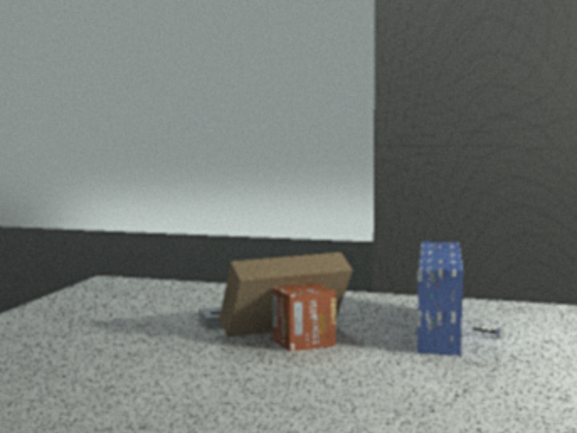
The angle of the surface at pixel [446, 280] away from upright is 1°.
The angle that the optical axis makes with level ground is 7°.
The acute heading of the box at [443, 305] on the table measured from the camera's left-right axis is 80°.
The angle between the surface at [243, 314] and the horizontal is 61°.
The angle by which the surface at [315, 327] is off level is 90°.
